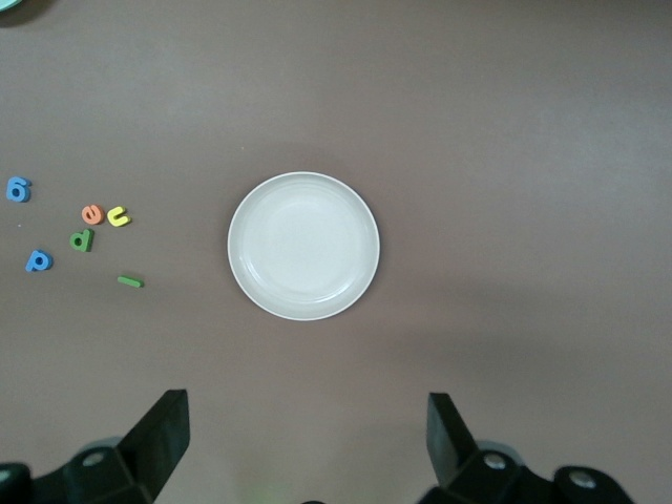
Compute the x-y correction (gripper frame, no approach) needed to point the gripper at the beige plate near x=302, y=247. (Unit: m) Reply in plain English. Getting the TCP in line with the beige plate takes 0.034 meters left and 0.023 meters up.
0.2 meters forward along the gripper axis — would that still leave it short of the beige plate? Reply YES or NO. YES
